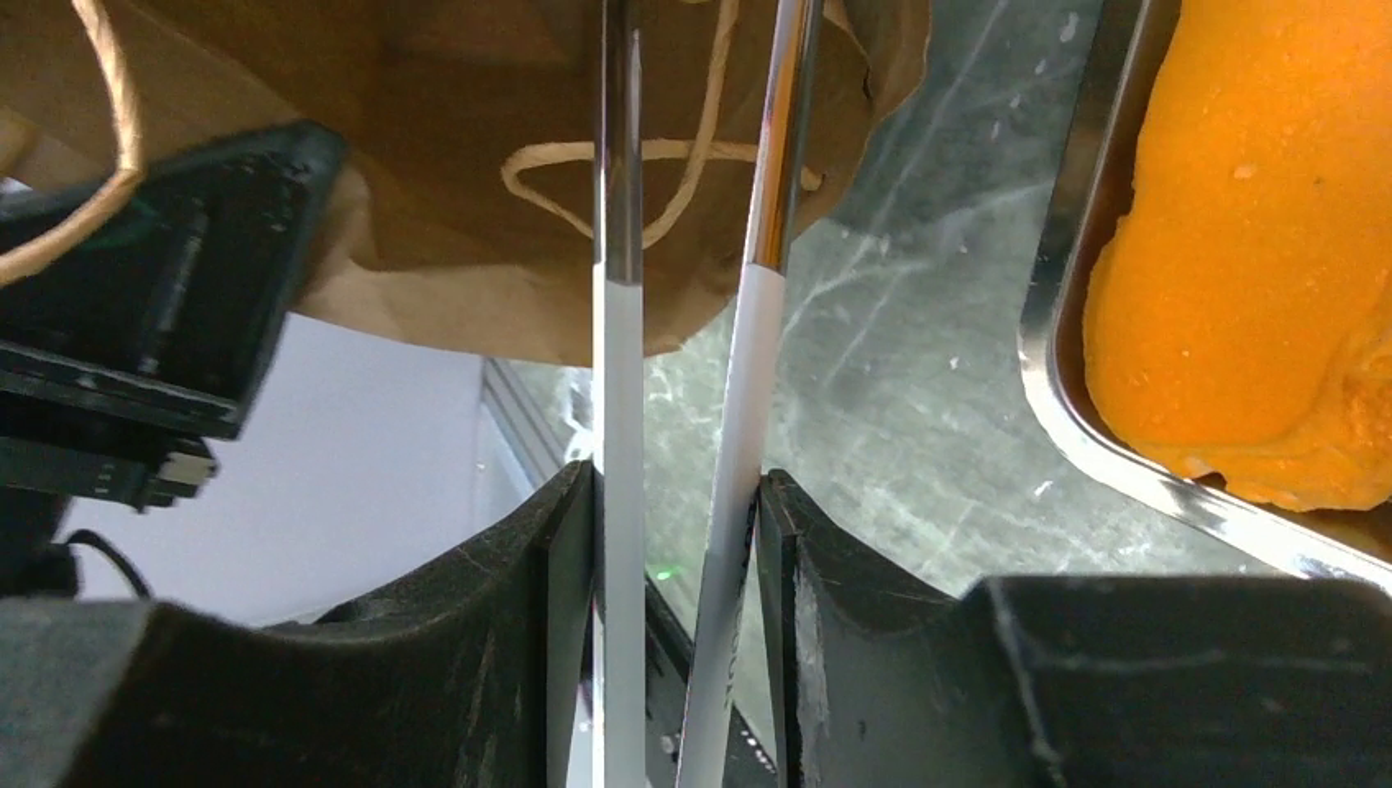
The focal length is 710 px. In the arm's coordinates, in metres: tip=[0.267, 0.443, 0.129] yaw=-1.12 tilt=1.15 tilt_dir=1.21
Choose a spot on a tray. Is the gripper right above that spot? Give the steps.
Tray: at (1067, 329)
Where the gripper would land: (1021, 421)
Offset right in the image ≈ 0.019 m
Offset up in the image ≈ 0.028 m
Image right, in the arm's axes = (cos(yaw), sin(yaw)) = (cos(-1.12), sin(-1.12)) = (0.436, -0.900)
Image up, in the arm's axes = (-sin(yaw), cos(yaw)) = (0.900, 0.436)
Move = offset right * image right + offset up * image up = 0.019 * (0.436, -0.900) + 0.028 * (0.900, 0.436) = (0.033, -0.005) m
New position = tip + move = (0.267, 0.443) + (0.033, -0.005) = (0.300, 0.438) m
Distance to move = sqrt(0.033^2 + (-0.005)^2) = 0.033 m
Lined up (within 0.02 m)? 0.033 >= 0.02, so no
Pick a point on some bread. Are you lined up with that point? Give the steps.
Bread: at (1264, 247)
Where the gripper would land: (1021, 421)
Offset right in the image ≈ 0.070 m
Offset up in the image ≈ 0.047 m
Image right, in the arm's axes = (cos(yaw), sin(yaw)) = (cos(-1.12), sin(-1.12)) = (0.436, -0.900)
Image up, in the arm's axes = (-sin(yaw), cos(yaw)) = (0.900, 0.436)
Move = offset right * image right + offset up * image up = 0.070 * (0.436, -0.900) + 0.047 * (0.900, 0.436) = (0.073, -0.043) m
New position = tip + move = (0.267, 0.443) + (0.073, -0.043) = (0.340, 0.400) m
Distance to move = sqrt(0.073^2 + (-0.043)^2) = 0.085 m
Lined up (within 0.02 m)? 0.085 >= 0.02, so no
